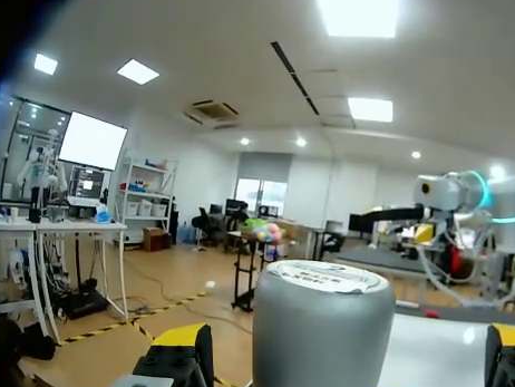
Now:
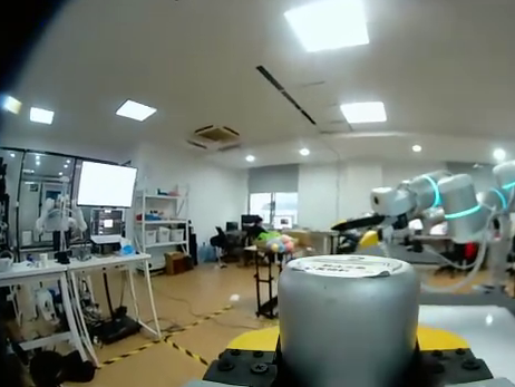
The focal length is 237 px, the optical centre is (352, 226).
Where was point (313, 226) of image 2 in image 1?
[299, 221]
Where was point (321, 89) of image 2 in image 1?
[332, 78]
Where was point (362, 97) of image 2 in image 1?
[373, 94]
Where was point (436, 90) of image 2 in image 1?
[449, 99]
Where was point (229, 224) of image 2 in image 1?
[213, 207]
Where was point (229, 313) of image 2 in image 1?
[202, 301]
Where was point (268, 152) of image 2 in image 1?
[264, 137]
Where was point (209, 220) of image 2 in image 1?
[193, 199]
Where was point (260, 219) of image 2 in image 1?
[245, 205]
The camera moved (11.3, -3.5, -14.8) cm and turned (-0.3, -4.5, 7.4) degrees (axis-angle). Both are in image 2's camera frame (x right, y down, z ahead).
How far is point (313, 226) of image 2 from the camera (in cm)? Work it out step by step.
Same point in image 1: (299, 221)
Lens distortion: small
Corrected for the turn = (299, 221) rotated by (0.3, 4.5, -7.4) degrees = (318, 225)
Shift in x = 318 - 313 = 5 px, too small to triangulate
Estimated depth ≈ 507.7 cm
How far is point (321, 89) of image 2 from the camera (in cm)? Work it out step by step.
Same point in image 1: (332, 78)
Lens distortion: too large to triangulate
Estimated depth ≈ 253.3 cm
